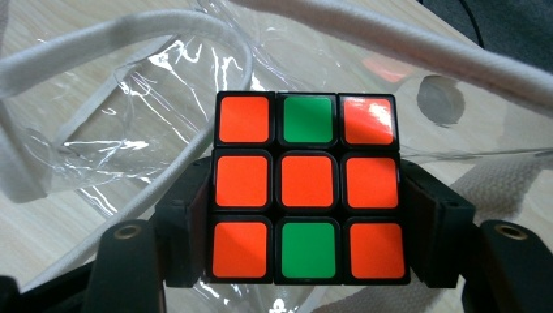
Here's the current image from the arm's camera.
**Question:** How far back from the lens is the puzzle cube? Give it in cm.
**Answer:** 8.1

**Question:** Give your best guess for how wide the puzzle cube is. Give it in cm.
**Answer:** 5.4

